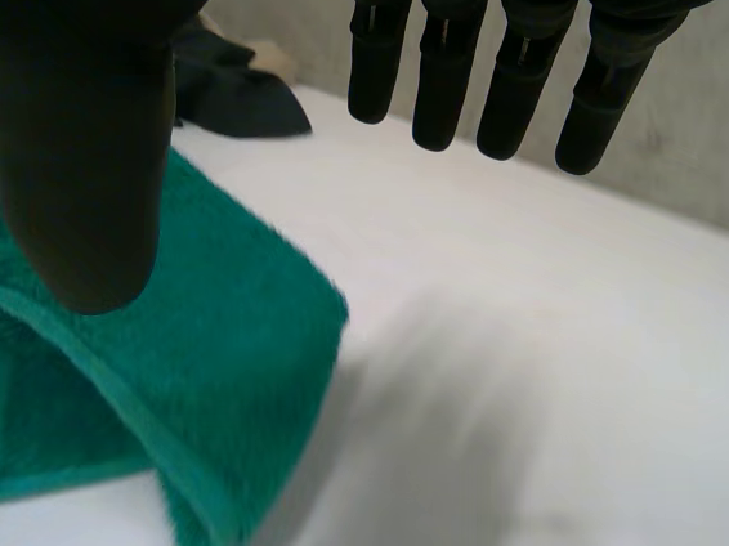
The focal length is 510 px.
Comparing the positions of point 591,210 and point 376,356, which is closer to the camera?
point 376,356

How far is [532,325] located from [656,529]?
13.9 centimetres

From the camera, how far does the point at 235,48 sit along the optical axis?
0.570 metres

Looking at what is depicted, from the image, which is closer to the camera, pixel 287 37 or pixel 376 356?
pixel 376 356

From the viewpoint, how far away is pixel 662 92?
0.548 meters

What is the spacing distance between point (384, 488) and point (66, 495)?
126mm

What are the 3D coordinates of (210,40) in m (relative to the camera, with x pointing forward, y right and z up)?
(0.558, -0.170, 0.257)

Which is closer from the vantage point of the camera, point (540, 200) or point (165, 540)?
point (165, 540)

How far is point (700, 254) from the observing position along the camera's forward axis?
19.36 inches

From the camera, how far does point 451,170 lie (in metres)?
0.561

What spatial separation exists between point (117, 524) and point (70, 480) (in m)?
0.027

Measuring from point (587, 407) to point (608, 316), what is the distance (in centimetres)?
10.5

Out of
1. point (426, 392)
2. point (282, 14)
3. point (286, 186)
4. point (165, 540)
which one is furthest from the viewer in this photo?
point (282, 14)

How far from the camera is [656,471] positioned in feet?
0.807

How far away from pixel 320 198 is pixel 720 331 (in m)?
0.327

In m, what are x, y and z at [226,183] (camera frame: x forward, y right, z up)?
(0.444, -0.121, 0.078)

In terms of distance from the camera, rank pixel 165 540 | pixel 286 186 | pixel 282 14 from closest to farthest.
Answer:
1. pixel 165 540
2. pixel 286 186
3. pixel 282 14

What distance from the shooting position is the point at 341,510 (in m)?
0.204

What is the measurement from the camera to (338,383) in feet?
0.866

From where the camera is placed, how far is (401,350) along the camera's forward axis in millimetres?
293

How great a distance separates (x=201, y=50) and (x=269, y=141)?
123 millimetres

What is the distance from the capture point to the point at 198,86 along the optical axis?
521mm

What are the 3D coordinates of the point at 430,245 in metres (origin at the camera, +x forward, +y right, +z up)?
(0.405, 0.053, 0.022)
